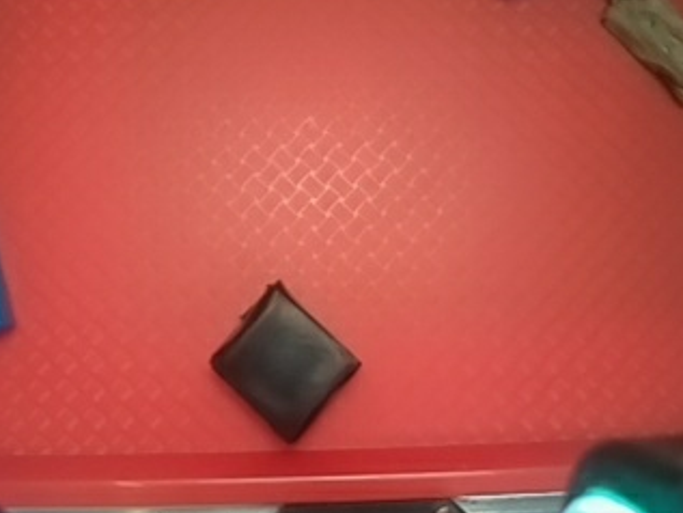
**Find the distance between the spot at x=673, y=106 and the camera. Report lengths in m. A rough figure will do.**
Close to 0.31 m.

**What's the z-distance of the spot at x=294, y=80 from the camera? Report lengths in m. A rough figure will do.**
The depth is 0.30 m.

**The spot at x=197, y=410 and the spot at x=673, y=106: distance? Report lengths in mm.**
Around 240 mm.

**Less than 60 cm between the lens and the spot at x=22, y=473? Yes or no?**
Yes

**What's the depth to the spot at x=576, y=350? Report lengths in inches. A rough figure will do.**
Somewhere near 12 in.

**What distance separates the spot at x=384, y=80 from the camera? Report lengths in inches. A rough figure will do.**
Its depth is about 12 in.

